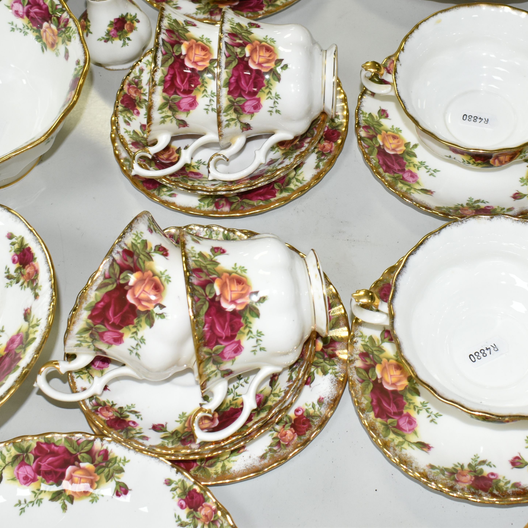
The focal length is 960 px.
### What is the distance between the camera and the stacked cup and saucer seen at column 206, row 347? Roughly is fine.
Approx. 19 in.

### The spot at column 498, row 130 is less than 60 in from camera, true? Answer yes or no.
Yes.

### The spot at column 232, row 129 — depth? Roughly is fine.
Approx. 23 in.

